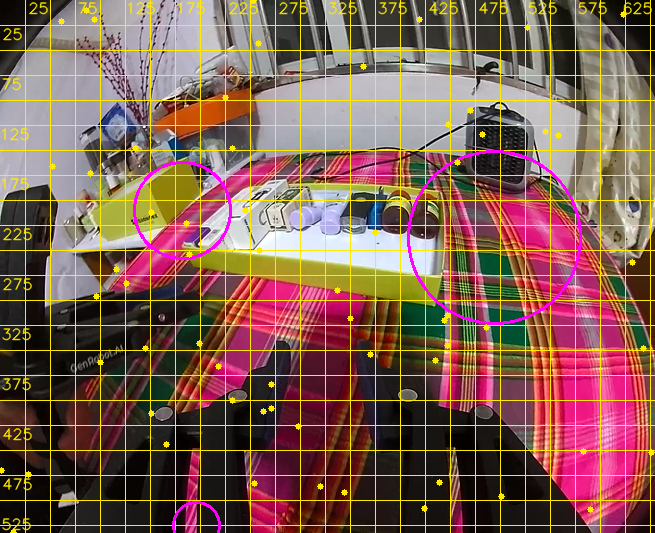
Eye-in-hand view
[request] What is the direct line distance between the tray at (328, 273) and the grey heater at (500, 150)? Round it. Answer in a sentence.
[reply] The 3D distance between the tray at (328, 273) and the grey heater at (500, 150) comes to 35 centimetres.
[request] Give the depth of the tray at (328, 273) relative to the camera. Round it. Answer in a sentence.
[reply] From the lens, the tray at (328, 273) is about 21 centimetres away.
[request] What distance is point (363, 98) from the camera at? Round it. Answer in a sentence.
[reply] The camera depth at point (363, 98) is 56 centimetres.
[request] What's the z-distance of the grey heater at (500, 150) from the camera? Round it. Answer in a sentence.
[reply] The depth of the grey heater at (500, 150) is 29 centimetres.
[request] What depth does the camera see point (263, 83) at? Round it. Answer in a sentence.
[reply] The camera's distance to point (263, 83) comes out to 58 centimetres.
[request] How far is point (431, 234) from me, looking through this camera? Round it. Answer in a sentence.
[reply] The camera is separated from point (431, 234) by 24 centimetres.
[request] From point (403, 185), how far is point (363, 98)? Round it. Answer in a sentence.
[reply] The 3D distance between point (403, 185) and point (363, 98) comes to 41 centimetres.
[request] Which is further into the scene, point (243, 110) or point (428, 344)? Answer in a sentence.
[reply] Of point (243, 110) and point (428, 344), the more remote from the camera is point (243, 110).
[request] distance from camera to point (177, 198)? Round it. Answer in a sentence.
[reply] Point (177, 198) appears at a camera distance of 44 centimetres.
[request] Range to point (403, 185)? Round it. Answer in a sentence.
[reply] The estimated depth of point (403, 185) from the camera is 36 centimetres.
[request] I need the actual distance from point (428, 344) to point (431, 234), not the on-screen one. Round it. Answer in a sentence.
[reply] The direct distance between point (428, 344) and point (431, 234) works out to 12 centimetres.
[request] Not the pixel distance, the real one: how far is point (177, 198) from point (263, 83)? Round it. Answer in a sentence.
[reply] The estimated distance from point (263, 83) to point (177, 198) is 47 centimetres.
